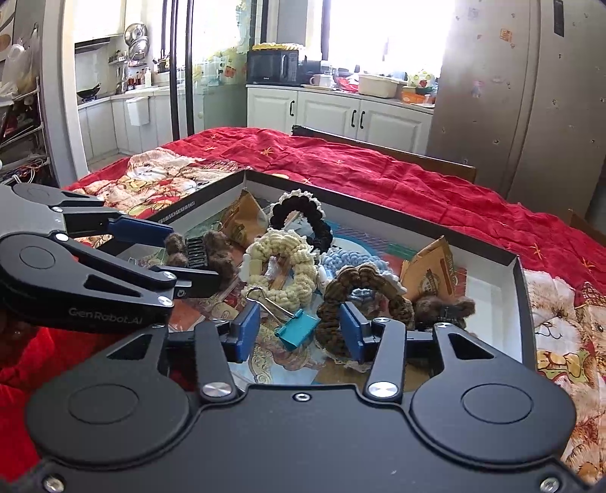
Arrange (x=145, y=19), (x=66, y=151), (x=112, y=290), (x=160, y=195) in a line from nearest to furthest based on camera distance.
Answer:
(x=112, y=290) < (x=160, y=195) < (x=66, y=151) < (x=145, y=19)

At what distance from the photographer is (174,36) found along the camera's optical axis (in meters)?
1.300

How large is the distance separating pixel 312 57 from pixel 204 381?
219.1cm

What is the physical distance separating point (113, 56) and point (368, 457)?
14.454ft

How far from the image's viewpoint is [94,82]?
102.24 inches

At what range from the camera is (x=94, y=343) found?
15.8cm

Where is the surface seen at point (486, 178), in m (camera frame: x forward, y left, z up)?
(1.069, -0.849, 0.272)

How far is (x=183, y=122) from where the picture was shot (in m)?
1.728

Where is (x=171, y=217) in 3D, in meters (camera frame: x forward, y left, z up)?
(0.254, 0.125, 0.020)

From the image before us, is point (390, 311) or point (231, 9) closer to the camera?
point (390, 311)

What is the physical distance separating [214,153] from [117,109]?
10.771ft

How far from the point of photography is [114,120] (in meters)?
2.778

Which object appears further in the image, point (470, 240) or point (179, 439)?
point (470, 240)

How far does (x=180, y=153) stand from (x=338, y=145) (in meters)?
0.315

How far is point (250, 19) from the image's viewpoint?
176.3 centimetres

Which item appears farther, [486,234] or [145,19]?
[145,19]

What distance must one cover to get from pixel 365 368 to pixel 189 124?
195.0 cm

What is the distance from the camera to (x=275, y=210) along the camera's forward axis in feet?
0.871

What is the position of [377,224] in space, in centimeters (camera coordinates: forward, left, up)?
(27.5, -7.6, 1.4)

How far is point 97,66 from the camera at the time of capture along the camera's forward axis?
252.3 cm

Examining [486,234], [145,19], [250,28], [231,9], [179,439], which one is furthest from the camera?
[145,19]

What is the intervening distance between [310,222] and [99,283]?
19.0 cm

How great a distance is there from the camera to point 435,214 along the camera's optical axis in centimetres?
33.8
